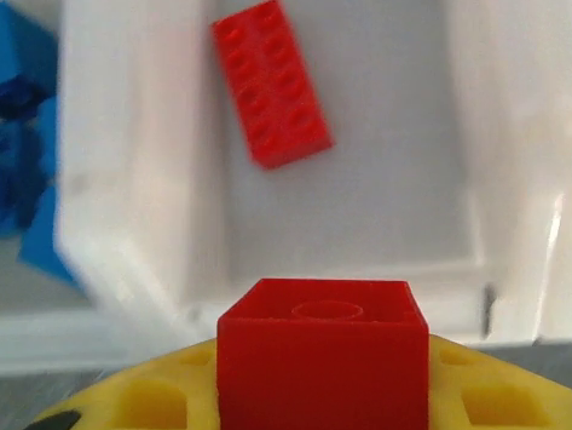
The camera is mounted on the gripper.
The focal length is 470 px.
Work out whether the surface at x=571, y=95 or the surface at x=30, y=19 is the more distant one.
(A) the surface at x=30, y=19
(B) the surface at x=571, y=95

A

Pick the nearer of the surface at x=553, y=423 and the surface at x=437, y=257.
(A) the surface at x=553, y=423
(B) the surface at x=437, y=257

A

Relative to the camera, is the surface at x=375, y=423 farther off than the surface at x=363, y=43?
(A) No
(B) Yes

A

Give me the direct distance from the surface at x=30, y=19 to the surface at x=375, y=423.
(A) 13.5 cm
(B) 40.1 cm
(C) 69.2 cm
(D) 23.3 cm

D

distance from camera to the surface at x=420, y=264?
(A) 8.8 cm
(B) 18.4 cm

B

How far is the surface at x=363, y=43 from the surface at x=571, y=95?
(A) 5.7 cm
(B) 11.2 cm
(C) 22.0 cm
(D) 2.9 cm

B

